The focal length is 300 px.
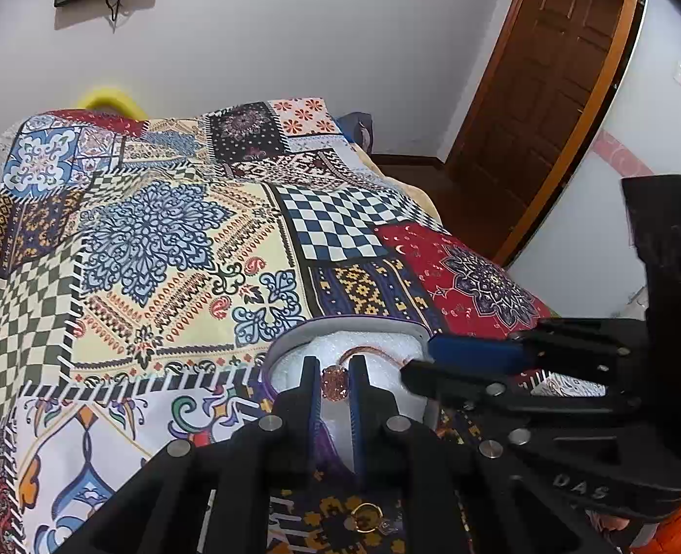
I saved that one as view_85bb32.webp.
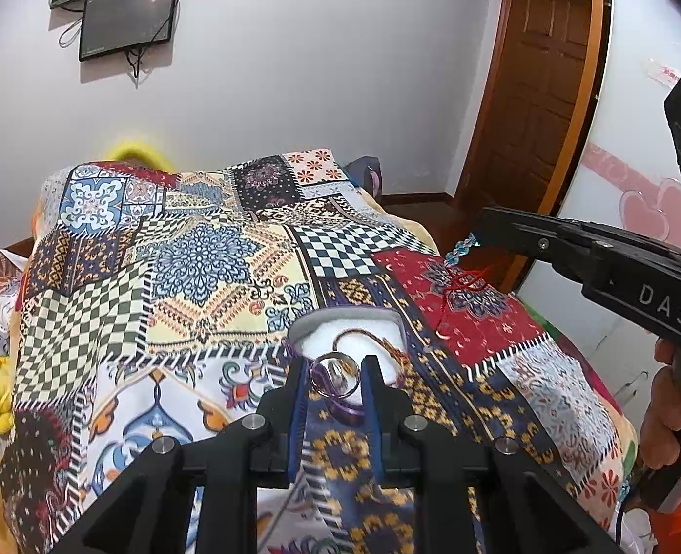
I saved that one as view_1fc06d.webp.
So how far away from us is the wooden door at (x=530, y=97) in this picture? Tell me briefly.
Depth: 133.3 cm.
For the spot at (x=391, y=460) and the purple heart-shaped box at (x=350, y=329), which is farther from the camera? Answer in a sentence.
The purple heart-shaped box at (x=350, y=329) sits farther back.
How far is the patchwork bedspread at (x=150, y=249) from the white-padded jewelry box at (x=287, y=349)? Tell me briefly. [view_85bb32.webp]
13.1 cm or so.
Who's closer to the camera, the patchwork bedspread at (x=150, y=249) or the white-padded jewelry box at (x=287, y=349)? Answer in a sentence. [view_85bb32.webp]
It looks like the white-padded jewelry box is nearer.
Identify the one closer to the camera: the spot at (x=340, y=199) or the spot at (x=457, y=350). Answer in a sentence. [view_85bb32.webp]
The spot at (x=457, y=350) is closer to the camera.
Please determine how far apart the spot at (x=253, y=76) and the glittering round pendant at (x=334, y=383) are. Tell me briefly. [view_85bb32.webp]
Best guess: 134.8 cm.
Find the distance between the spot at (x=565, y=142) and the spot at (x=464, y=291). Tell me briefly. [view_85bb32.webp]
Somewhere around 165.0 cm.
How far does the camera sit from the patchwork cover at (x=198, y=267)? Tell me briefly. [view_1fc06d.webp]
Around 29.2 cm.
